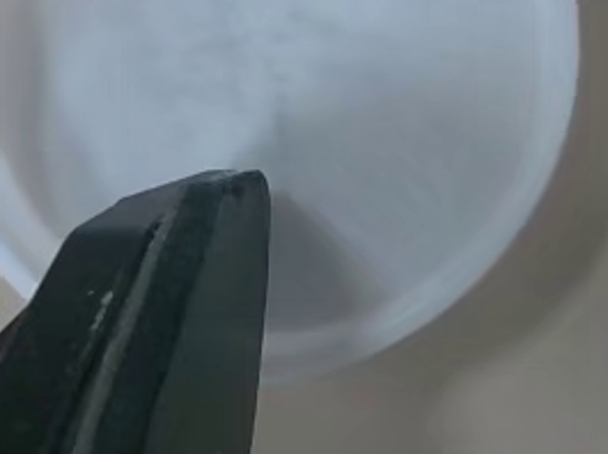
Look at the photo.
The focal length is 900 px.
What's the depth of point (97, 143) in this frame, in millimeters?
around 105 mm
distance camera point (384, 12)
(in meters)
around 0.101 m
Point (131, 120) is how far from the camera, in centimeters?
around 10.6 cm
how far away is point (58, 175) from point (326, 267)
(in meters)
around 0.031 m
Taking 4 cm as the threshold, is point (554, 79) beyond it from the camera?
yes
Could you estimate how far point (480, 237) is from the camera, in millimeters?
around 100 mm
